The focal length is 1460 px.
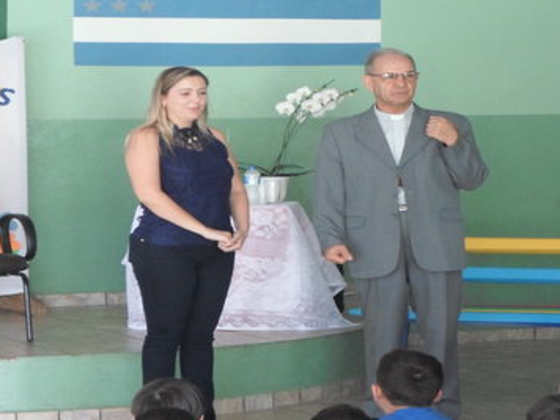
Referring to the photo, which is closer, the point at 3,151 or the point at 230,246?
the point at 230,246

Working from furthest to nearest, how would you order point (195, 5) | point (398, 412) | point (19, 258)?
1. point (195, 5)
2. point (19, 258)
3. point (398, 412)

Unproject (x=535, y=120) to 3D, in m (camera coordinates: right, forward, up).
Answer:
(1.54, 8.93, 0.54)

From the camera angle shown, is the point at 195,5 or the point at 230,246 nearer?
the point at 230,246

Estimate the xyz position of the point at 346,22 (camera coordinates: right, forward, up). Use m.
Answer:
(0.39, 8.53, 1.08)

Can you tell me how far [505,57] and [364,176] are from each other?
3.42 metres

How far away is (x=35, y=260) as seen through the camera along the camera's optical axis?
799cm

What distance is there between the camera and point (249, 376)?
6.46 meters

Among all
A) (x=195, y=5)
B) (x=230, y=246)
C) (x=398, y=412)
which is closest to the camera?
(x=398, y=412)

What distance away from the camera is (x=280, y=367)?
21.6ft

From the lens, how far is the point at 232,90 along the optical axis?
8.30 m

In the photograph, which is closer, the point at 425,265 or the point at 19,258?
the point at 425,265

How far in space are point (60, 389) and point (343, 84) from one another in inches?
122

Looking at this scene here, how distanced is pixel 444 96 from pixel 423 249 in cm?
322

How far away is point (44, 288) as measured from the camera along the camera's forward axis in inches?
316

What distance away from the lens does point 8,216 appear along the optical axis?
7.14 meters

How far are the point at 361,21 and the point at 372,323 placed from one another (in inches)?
126

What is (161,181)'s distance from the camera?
17.6 feet

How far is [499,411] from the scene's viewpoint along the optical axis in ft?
21.1

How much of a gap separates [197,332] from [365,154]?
958 millimetres

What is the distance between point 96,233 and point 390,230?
9.38 ft

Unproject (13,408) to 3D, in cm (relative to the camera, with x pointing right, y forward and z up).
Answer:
(-111, 605, -83)

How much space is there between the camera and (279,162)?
8321 mm
